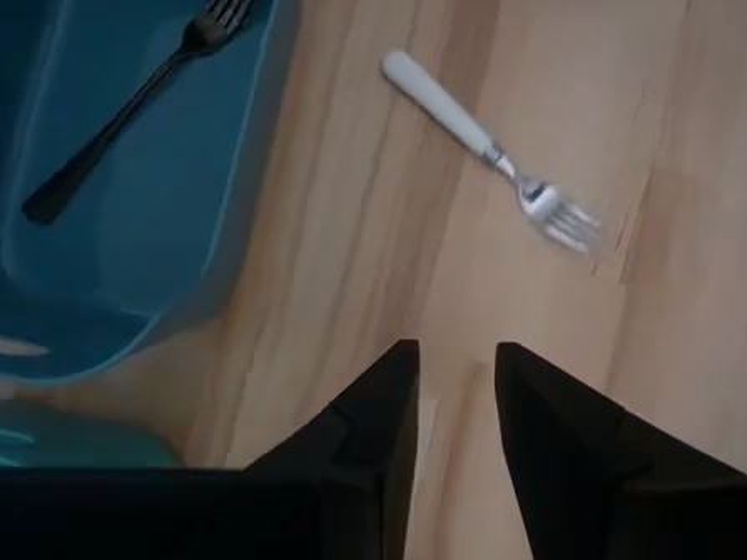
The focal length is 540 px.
### The black fork located at (89,154) — how much sideways and how much up or down to line up? Give it in inches.
8.3 inches left / 0.6 inches up.

### How far forward along the gripper's axis does the black fork located at (89,154) sit relative to the gripper's fingertips? Give it in inches.
9.2 inches.

